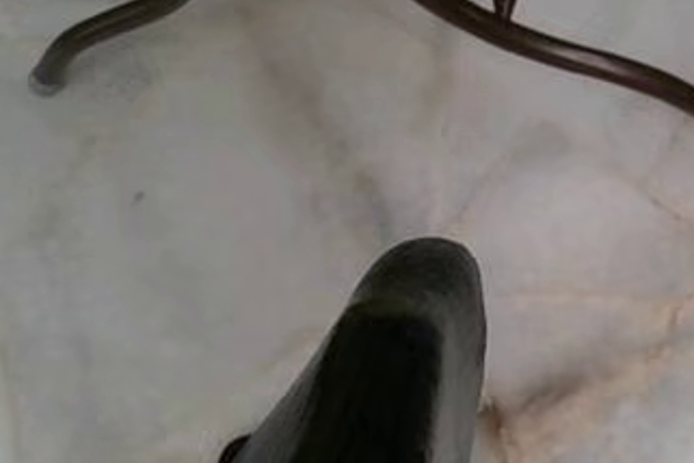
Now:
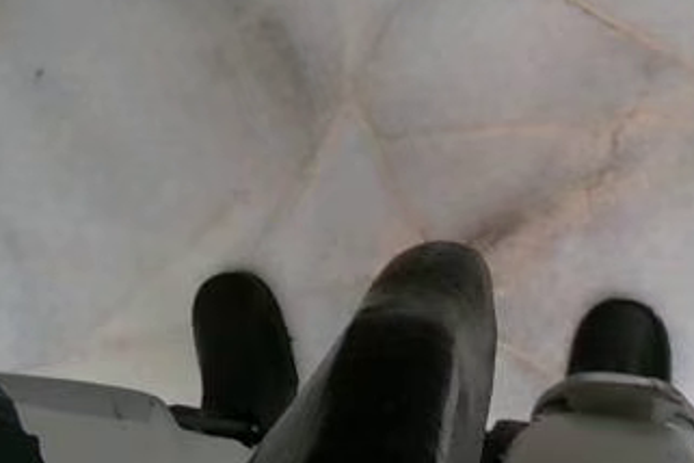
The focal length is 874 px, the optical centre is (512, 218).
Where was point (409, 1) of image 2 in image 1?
[497, 174]
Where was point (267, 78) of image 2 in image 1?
[356, 226]
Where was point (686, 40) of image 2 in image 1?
out of view
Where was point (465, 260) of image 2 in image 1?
on the gripper
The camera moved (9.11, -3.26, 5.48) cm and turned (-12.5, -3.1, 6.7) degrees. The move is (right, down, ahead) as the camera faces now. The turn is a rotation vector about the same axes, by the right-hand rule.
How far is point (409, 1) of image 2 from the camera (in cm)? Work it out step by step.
In image 1: (497, 174)
Lens distortion: small
With the camera's turn undone = (497, 174) rotated by (12.5, 3.1, -6.7) degrees = (528, -23)
Parallax in x = 528 - 409 = 119 px
Pixels from centre = 528 - 512 = 16 px
Depth = (focal length * move right - pixels from centre * move ahead) / parallax = (874 * 9.11 - 16 * 5.48) / 119 = (7962.14 - 87.68) / 119 = 7874.46 / 119 = 66.2 cm
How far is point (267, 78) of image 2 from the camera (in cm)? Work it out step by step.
In image 1: (356, 226)
Lens distortion: small
With the camera's turn undone = (356, 226) rotated by (12.5, 3.1, -6.7) degrees = (393, 50)
Parallax in x = 393 - 267 = 126 px
Pixels from centre = 393 - 512 = -119 px
Depth = (focal length * move right - pixels from centre * move ahead) / parallax = (874 * 9.11 - (-119) * 5.48) / 126 = (7962.14 - (-652.12)) / 126 = 8614.26 / 126 = 68.4 cm
